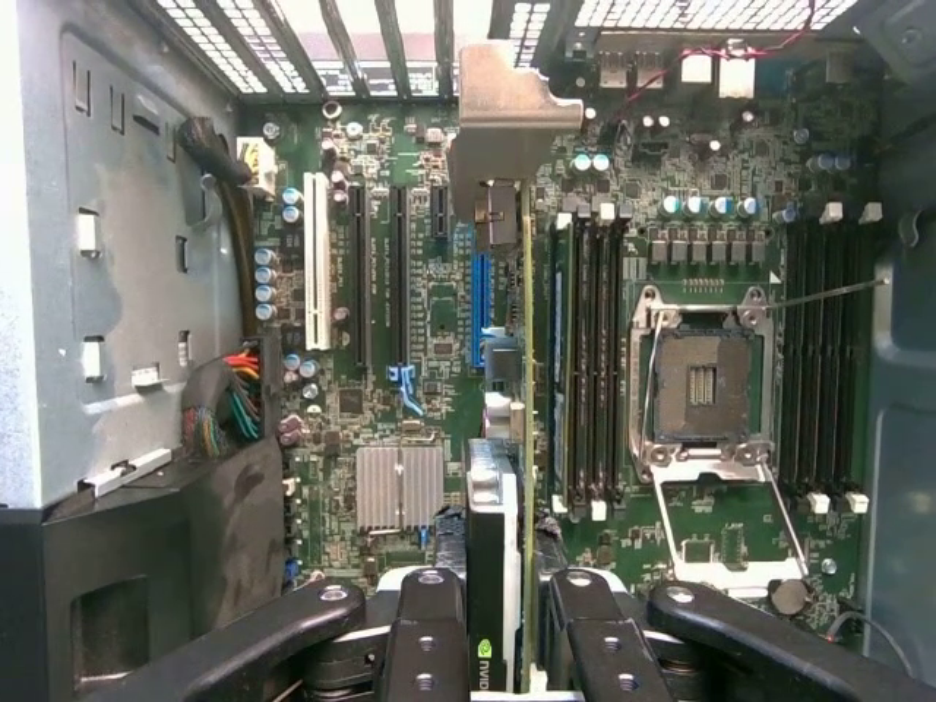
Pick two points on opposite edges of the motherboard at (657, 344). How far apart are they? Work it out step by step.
True size ≈ 30.5 cm
Opposite edges: (282, 344), (866, 344)
Size in pixels = 866 - 282 = 584 px
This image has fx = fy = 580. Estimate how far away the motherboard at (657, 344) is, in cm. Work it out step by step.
Distance = focal length · true size / size in pixels = 580 · 30.5 / 584 = 30.3 cm
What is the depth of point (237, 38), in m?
0.221
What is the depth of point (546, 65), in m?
0.249
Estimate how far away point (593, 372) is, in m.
0.297
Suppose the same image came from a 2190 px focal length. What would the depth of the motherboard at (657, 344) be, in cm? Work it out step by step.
Distance = focal length · true size / size in pixels = 2190 · 30.5 / 584 = 114.4 cm
